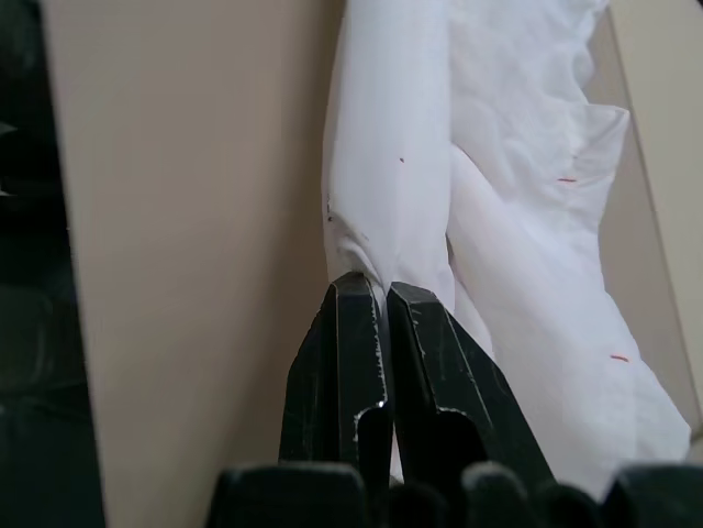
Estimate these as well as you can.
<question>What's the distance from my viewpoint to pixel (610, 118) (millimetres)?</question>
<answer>About 270 millimetres</answer>
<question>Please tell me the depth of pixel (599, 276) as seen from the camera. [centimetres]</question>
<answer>About 24.1 centimetres</answer>
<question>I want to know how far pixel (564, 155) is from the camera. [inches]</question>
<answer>About 9.6 inches</answer>
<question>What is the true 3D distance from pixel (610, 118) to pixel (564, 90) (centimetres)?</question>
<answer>About 4.0 centimetres</answer>
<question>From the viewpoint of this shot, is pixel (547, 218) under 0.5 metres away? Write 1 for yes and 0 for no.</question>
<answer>1</answer>
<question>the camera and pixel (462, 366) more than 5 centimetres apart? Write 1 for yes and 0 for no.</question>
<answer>1</answer>
